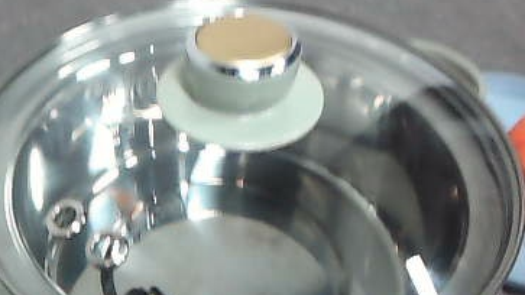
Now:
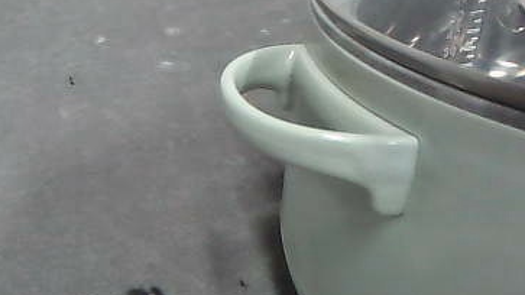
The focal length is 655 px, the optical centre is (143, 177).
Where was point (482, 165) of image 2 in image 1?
out of view
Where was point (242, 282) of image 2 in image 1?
out of view
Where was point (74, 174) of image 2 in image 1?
out of view
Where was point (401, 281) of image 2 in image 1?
out of view
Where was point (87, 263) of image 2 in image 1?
out of view
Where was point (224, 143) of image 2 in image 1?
out of view
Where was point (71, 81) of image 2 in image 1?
out of view
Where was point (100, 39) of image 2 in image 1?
out of view
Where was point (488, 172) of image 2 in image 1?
out of view
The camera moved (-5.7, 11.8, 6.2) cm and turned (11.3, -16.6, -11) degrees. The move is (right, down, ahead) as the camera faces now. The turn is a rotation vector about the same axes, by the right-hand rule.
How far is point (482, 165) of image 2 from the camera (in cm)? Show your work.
In image 1: out of view, so can't triangulate
Depth by eye: about 16.3 cm
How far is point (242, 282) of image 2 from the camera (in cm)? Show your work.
In image 1: out of view, so can't triangulate
Depth by eye: about 31.0 cm
